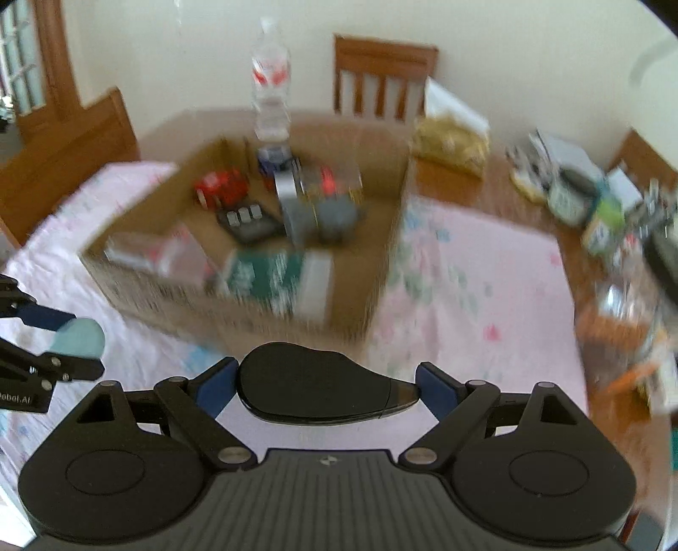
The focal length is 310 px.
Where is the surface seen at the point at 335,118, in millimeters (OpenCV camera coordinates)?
(14, -352, 576)

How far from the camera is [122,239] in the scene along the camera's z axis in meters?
0.233

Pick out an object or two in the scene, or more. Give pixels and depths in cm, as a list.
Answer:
- blue case (81, 338): 17.3 cm
- box (348, 314): 25.6 cm
- bare wooden table (466, 191): 41.8 cm
- cloth (487, 297): 28.9 cm

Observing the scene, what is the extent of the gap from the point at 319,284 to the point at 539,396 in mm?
163

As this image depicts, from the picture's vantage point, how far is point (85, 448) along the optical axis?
1.80 inches

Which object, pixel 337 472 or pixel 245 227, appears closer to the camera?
pixel 337 472

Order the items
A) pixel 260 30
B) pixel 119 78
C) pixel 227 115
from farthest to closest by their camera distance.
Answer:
pixel 119 78 > pixel 260 30 > pixel 227 115

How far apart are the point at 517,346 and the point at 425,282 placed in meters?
0.111

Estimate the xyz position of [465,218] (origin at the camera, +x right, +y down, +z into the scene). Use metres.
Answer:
(0.176, -0.092, 0.369)

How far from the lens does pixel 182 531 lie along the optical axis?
3.3cm

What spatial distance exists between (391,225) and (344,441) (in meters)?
0.228

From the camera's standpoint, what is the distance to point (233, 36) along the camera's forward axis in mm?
966

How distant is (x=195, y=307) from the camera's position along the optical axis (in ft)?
0.635

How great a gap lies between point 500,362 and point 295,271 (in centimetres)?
19.3

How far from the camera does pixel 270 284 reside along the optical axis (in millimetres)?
220

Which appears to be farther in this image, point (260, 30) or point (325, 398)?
point (260, 30)

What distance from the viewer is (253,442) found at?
0.202m

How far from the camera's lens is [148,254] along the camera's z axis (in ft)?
0.720
